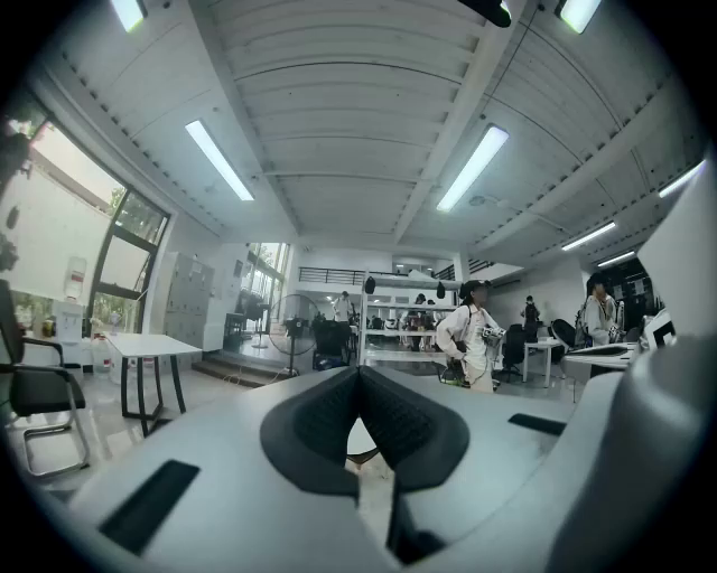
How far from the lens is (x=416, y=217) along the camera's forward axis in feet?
9.303

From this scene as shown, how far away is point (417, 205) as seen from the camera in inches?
87.95

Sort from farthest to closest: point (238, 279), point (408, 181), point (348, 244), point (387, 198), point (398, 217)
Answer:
point (238, 279)
point (348, 244)
point (398, 217)
point (387, 198)
point (408, 181)

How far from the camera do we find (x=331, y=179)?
2.114m

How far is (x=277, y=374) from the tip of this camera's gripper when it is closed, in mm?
3179

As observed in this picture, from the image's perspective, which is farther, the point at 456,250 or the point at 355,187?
the point at 456,250

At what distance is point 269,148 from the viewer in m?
1.569

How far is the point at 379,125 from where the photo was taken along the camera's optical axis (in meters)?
1.335

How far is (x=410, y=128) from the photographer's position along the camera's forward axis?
1.319 m

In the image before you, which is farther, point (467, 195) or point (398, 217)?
point (398, 217)

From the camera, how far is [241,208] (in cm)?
267.5

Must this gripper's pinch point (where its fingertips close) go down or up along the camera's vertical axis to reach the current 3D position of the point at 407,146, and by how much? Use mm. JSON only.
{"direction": "up", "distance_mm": 1532}

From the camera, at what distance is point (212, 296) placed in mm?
2805

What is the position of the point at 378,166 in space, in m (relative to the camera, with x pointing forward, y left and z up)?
(1.860, -0.272, 1.412)

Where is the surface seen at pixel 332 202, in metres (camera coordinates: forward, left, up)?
(2.593, 0.388, 1.268)

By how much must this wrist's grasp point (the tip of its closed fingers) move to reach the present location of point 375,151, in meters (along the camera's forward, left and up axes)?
(1.543, -0.217, 1.518)

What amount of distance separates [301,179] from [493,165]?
99.17 inches

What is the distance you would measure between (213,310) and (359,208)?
3489 mm

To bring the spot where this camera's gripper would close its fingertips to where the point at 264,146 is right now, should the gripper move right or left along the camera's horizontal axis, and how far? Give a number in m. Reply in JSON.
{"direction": "left", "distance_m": 1.072}

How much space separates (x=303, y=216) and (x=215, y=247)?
2.284 metres

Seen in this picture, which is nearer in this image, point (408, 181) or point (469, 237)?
point (408, 181)

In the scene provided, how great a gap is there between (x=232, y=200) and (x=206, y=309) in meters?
2.118

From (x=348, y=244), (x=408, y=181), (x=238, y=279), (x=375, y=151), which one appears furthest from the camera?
(x=238, y=279)

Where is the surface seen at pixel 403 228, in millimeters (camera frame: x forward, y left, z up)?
(2881, -847, 911)

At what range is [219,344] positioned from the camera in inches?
115.25

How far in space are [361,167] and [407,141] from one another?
0.642 meters

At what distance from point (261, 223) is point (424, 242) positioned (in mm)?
3484
